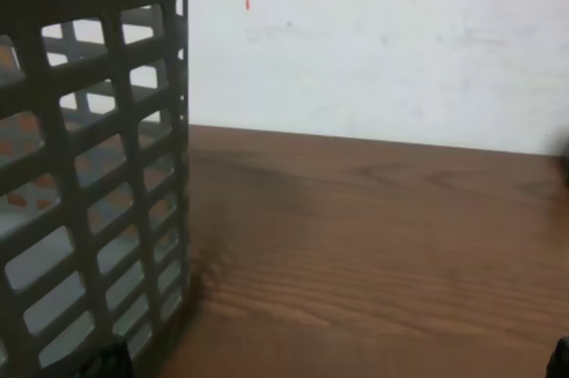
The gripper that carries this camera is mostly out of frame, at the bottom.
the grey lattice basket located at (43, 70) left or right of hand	Left
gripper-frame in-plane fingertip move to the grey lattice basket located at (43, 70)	Left 92 mm / up 50 mm
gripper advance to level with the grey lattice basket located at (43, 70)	71 mm
